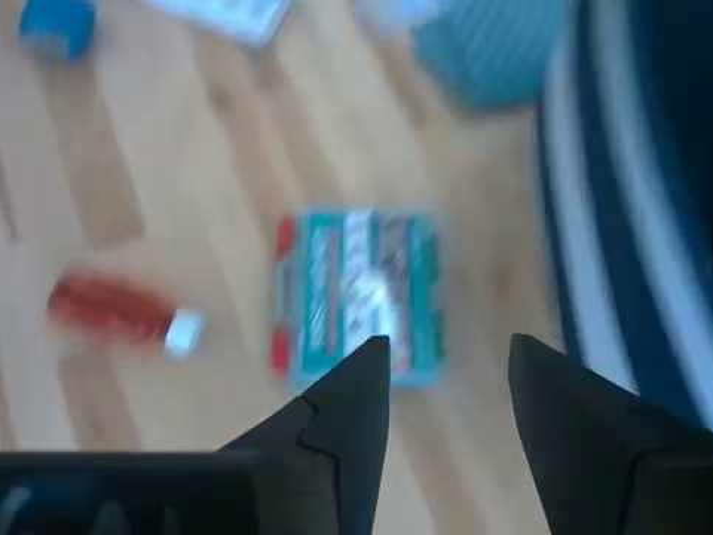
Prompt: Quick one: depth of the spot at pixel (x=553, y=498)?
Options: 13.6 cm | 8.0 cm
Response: 8.0 cm

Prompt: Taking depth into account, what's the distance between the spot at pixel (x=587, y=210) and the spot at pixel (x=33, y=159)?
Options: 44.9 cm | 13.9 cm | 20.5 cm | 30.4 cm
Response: 44.9 cm

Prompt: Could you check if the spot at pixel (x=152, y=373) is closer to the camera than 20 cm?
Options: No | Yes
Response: No

